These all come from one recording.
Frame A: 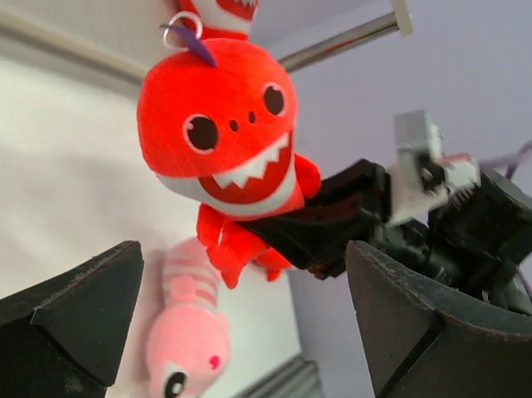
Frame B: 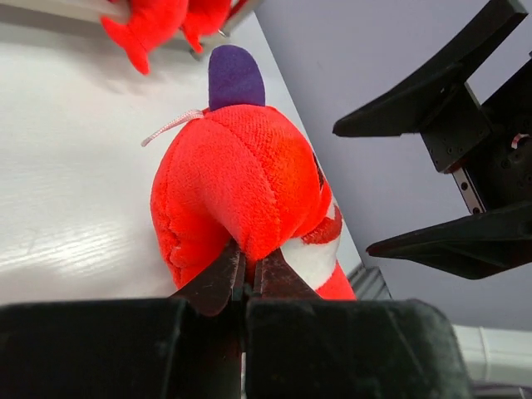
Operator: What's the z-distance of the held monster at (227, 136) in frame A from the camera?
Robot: 24.2 cm.
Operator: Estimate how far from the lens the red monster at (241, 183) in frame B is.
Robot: 11.5 cm.
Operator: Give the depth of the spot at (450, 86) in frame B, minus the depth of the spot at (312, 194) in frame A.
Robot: -11.8 cm.
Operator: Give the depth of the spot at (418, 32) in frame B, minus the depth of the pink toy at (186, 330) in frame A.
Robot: 21.9 cm.
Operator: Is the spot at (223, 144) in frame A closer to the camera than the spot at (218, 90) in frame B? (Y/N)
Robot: N.
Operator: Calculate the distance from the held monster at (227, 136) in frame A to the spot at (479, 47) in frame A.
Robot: 69.2 cm.
